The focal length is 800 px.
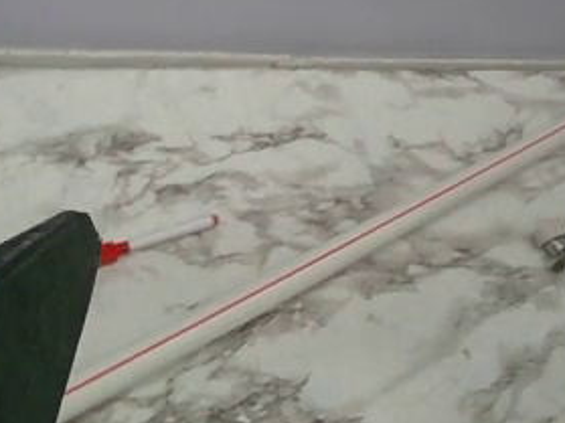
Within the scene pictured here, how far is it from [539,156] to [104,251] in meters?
0.409

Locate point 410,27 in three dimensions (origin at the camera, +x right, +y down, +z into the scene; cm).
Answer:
(12.3, -17.8, 74.5)

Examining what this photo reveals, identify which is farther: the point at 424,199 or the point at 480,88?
the point at 480,88

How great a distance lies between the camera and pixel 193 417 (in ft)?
1.810

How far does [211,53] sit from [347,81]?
0.128 m

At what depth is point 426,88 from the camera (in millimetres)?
761

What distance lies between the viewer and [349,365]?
0.598 m

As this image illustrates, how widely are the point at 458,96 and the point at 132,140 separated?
32.0cm

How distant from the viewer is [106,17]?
2.144 feet

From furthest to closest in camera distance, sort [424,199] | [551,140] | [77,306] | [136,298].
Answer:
[551,140]
[424,199]
[136,298]
[77,306]

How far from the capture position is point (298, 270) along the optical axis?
601mm

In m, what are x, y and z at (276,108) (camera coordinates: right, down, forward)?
(-0.005, -0.092, 0.700)

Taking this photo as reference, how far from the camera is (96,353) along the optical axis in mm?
555

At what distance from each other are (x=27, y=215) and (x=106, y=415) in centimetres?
15.6

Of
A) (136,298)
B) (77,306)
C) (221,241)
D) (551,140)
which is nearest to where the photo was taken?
(77,306)

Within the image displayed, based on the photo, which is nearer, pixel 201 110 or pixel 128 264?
pixel 128 264

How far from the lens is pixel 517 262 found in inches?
26.86

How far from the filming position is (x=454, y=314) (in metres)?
0.640

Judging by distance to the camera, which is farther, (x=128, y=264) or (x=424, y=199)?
(x=424, y=199)

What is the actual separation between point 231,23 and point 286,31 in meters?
0.053

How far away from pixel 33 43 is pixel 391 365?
38.7 centimetres

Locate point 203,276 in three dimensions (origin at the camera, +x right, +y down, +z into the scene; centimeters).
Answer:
(-5.7, 4.6, 60.3)

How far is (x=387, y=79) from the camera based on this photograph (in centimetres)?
75.2
